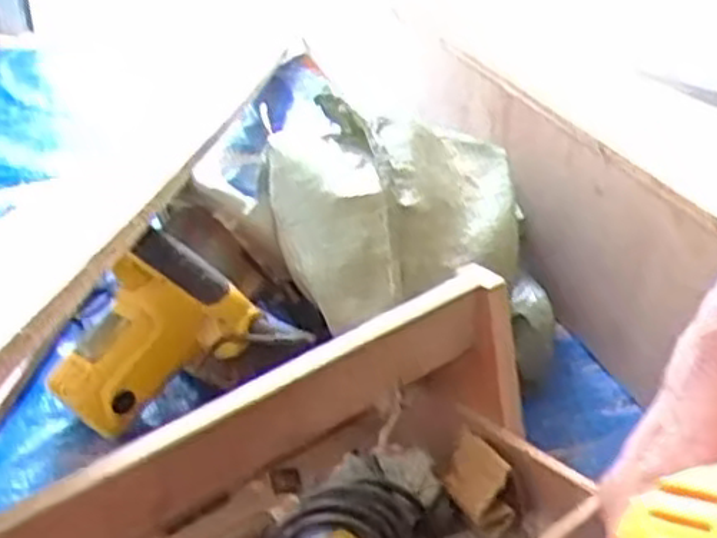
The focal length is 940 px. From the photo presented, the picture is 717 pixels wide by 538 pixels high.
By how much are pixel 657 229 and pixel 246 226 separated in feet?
1.22

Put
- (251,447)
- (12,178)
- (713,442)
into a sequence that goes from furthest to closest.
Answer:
(12,178), (251,447), (713,442)

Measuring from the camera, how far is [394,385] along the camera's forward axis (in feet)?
2.11

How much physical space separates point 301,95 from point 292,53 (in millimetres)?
142

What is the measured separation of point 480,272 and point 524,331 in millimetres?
179

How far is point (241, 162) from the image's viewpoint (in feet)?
4.50

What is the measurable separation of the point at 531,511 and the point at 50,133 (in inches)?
44.02

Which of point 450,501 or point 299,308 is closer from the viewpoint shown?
point 450,501

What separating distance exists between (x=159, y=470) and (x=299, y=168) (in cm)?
33.8

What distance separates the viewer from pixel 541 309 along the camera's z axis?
2.906 feet

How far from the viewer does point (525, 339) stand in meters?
0.83

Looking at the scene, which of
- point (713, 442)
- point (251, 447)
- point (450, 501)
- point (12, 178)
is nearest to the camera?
point (713, 442)

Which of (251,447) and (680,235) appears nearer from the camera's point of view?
(251,447)

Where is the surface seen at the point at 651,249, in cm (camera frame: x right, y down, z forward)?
(27.7, -1.8, 88.4)

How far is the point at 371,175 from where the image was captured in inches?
29.50

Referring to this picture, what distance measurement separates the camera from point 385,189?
72.8 cm

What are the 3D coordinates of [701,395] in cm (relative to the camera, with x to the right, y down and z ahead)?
(10.2, 3.7, 27.7)

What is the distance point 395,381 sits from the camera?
64.2 cm

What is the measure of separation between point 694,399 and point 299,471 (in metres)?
0.52

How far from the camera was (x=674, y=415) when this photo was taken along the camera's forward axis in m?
0.29

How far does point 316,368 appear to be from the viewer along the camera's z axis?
58.3cm

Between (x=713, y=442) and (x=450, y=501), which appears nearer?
(x=713, y=442)

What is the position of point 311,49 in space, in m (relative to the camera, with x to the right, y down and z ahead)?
(-0.084, -0.392, 1.676)
